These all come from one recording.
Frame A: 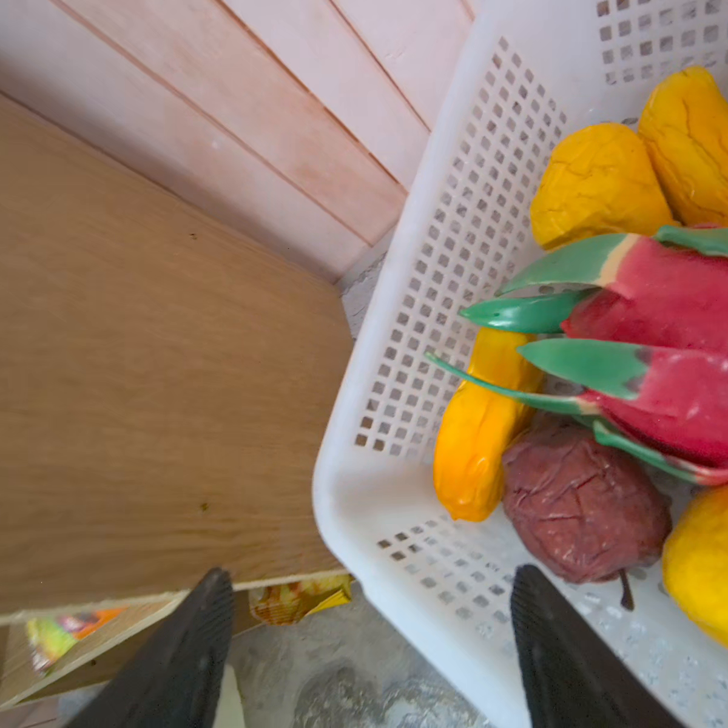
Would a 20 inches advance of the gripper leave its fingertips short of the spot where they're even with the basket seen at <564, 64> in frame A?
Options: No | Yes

No

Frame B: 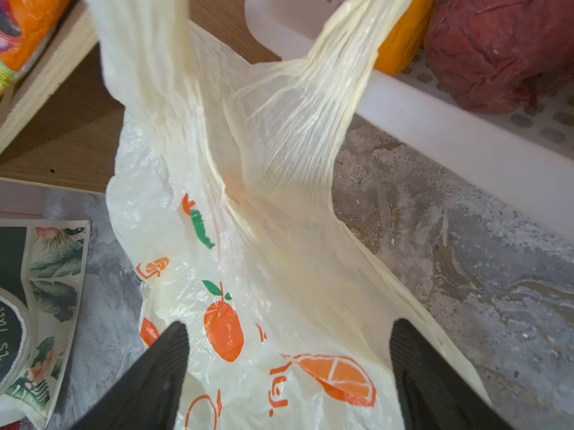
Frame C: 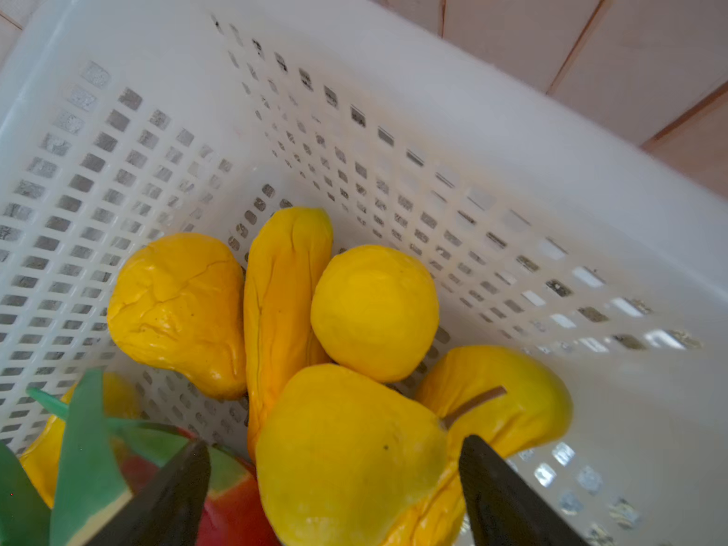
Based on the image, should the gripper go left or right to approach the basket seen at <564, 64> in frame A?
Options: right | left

right

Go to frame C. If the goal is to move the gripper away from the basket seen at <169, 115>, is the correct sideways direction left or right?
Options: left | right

right

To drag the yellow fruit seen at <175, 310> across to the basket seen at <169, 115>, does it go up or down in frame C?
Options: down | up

up

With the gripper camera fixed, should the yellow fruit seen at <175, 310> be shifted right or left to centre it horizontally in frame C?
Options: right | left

right

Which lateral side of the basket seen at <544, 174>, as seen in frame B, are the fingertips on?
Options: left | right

left

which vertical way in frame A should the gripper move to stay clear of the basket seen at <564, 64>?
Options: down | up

down

